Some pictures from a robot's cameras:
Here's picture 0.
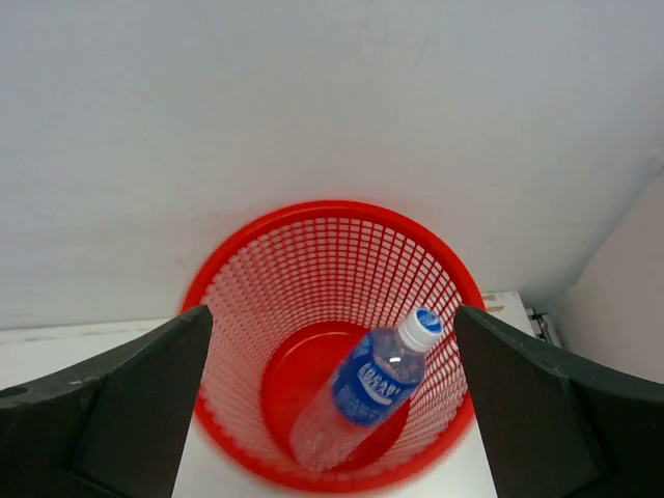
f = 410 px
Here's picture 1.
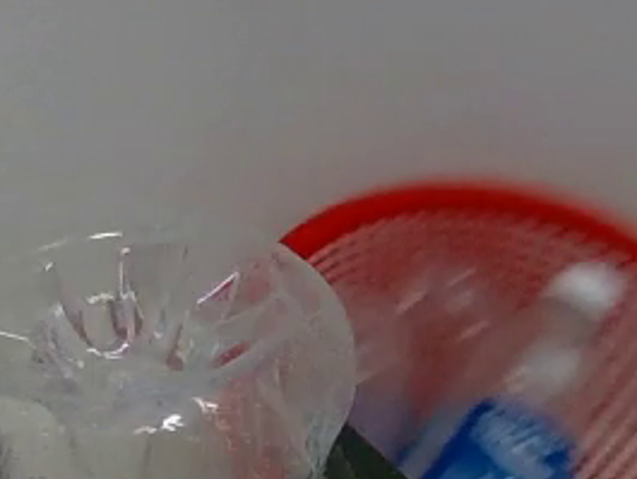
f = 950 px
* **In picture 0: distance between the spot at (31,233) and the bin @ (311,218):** 27.1 centimeters.
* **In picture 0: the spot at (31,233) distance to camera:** 38.9 centimeters.
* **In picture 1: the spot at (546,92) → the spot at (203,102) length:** 17.2 centimeters.
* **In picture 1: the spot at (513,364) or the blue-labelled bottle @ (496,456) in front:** The blue-labelled bottle @ (496,456).
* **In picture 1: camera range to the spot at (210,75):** 49.1 centimeters.
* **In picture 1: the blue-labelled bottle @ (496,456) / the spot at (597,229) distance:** 14.4 centimeters.
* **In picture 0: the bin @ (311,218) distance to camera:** 38.7 centimeters.
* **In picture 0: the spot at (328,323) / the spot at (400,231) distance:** 18.7 centimeters.
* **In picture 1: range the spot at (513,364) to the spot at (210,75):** 22.4 centimeters.
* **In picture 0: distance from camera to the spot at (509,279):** 54.8 centimeters.
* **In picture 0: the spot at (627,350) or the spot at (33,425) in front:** The spot at (33,425).
